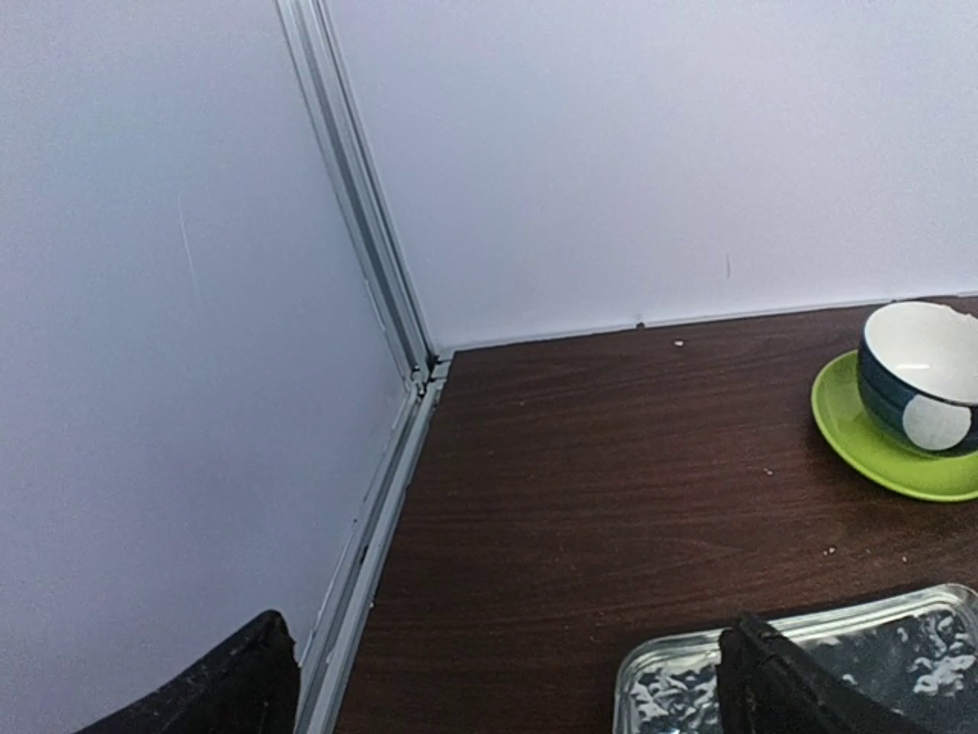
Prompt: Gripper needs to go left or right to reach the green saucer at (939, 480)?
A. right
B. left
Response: A. right

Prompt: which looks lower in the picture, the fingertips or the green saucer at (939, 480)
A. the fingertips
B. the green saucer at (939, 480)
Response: A. the fingertips

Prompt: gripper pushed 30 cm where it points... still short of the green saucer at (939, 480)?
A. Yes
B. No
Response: B. No

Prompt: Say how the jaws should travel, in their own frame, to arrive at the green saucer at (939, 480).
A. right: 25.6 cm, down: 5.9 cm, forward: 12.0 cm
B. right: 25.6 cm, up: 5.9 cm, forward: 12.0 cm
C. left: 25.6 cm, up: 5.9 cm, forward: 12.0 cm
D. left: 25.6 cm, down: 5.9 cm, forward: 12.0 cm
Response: A. right: 25.6 cm, down: 5.9 cm, forward: 12.0 cm

